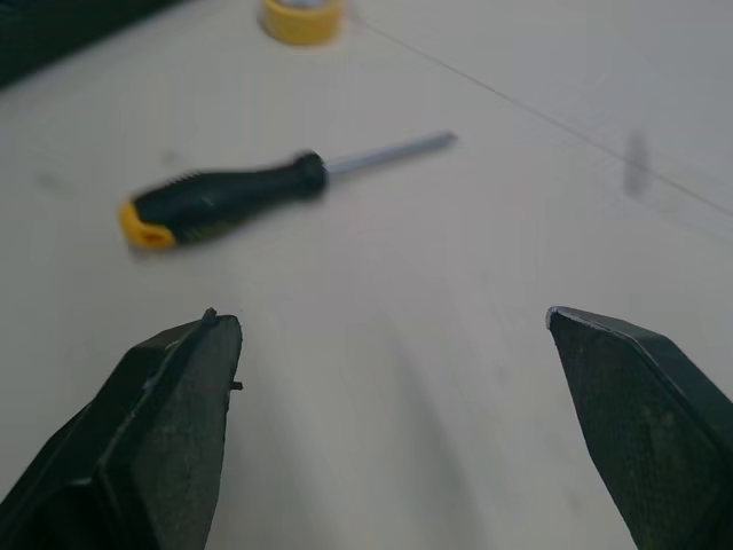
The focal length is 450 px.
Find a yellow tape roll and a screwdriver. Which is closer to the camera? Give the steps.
Yellow tape roll: pixel (293, 25), depth: about 24.6 cm
Screwdriver: pixel (199, 205), depth: about 17.5 cm
Compare the depths: 17.5 < 24.6
Closer to the camera: screwdriver
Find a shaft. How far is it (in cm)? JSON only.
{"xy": [345, 165], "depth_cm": 20.2}
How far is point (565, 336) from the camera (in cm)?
9.4
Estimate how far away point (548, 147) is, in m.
0.22
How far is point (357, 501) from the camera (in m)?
0.14
